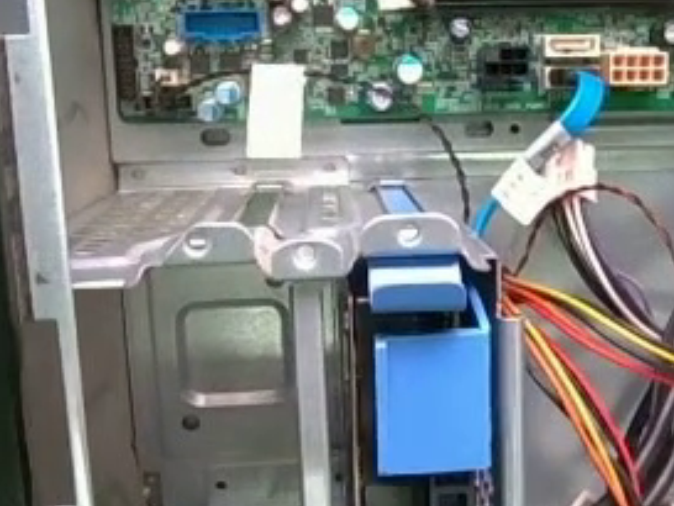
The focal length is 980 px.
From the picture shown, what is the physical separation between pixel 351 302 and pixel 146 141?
0.508 ft

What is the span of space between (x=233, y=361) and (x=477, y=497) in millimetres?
161

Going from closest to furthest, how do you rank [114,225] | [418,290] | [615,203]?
[418,290] → [114,225] → [615,203]

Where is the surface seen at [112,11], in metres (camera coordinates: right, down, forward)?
(-0.066, -0.071, 0.296)

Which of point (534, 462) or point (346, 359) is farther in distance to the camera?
point (534, 462)

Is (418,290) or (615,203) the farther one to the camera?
(615,203)

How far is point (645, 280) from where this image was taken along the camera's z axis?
32.4cm

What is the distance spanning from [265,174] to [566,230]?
97 mm

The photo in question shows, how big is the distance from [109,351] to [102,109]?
0.07 metres

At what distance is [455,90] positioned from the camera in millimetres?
302

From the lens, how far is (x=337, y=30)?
0.30 metres

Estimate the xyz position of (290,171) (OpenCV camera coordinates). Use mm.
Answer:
(-14, -26, 314)

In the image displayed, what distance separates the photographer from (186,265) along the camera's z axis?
6.59 inches

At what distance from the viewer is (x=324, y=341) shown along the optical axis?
0.18 metres

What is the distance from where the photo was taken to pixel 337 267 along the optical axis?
0.17 m

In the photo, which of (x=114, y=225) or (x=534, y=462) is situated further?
(x=534, y=462)

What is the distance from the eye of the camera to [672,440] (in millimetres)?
273

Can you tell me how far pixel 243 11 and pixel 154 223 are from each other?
0.322 ft

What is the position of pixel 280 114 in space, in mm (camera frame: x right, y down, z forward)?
(-13, -34, 243)

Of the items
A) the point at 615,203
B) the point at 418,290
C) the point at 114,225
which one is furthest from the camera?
the point at 615,203

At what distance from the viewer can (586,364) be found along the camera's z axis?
329 millimetres

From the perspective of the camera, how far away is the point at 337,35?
29.7 centimetres

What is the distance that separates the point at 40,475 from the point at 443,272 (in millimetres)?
74
